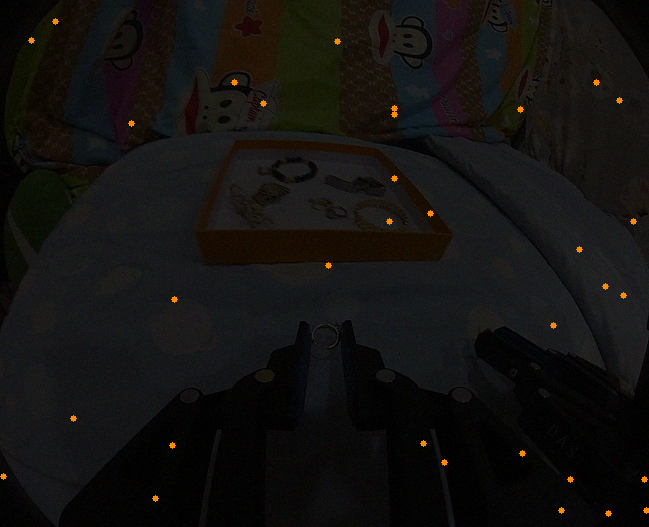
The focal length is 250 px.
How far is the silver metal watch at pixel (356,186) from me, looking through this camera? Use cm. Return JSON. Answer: {"result_cm": 27.7}
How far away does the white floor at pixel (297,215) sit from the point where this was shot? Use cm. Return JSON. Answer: {"result_cm": 23.4}
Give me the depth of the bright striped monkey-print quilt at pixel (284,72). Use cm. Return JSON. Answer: {"result_cm": 40.4}
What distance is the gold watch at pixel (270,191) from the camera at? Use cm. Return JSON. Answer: {"result_cm": 23.4}
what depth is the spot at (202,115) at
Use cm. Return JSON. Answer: {"result_cm": 37.8}
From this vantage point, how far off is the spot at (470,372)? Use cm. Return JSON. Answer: {"result_cm": 13.9}
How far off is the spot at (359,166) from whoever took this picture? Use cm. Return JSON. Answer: {"result_cm": 34.4}
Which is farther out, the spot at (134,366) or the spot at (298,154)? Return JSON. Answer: {"result": "spot at (298,154)"}
